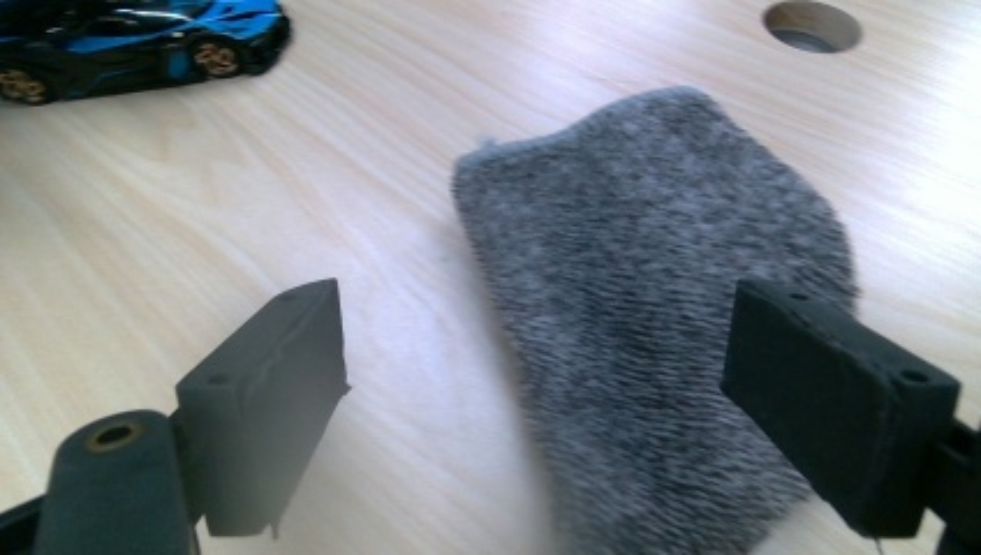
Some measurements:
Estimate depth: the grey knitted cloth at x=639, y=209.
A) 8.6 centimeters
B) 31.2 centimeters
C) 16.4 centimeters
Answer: C)
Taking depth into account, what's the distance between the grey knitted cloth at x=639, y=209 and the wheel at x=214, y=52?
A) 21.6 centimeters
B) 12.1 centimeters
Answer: A)
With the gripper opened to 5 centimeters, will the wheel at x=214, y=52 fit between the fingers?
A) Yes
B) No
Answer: A)
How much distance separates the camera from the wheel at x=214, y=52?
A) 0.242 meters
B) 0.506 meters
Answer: A)
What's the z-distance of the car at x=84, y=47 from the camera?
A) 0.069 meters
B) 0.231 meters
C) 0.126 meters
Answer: B)
